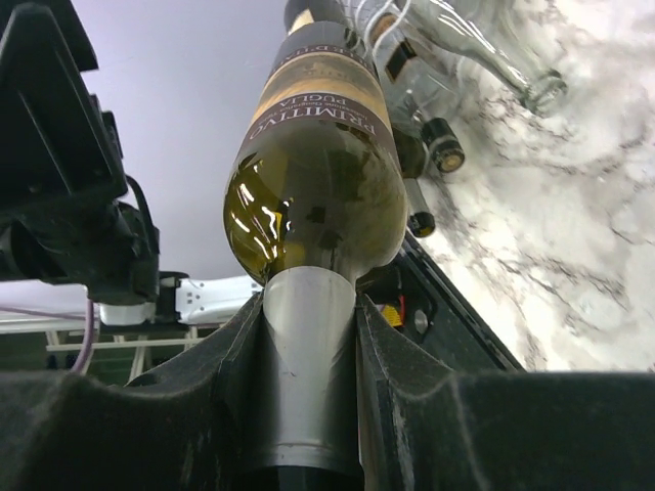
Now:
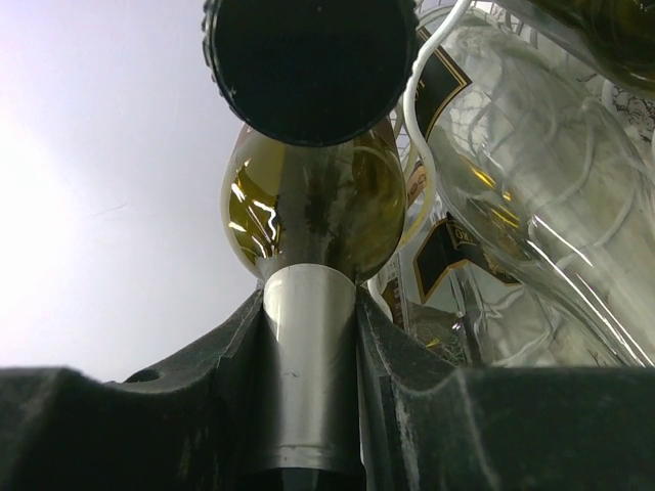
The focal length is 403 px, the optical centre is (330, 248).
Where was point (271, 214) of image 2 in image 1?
moved
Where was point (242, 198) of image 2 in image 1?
moved
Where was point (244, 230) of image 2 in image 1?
moved
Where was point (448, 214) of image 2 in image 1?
[405, 38]
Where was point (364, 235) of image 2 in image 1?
moved
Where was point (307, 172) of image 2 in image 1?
moved
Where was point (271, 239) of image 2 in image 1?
moved
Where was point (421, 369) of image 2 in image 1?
on the gripper
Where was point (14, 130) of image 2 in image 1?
out of view
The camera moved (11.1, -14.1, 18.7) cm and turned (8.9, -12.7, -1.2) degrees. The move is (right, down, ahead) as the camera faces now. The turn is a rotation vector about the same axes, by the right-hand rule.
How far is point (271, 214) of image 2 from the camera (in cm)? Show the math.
Match in image 1: it moved, so can't triangulate
Estimated depth: about 12.6 cm
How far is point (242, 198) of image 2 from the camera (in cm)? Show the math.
Match in image 1: it moved, so can't triangulate
Estimated depth: about 12.9 cm
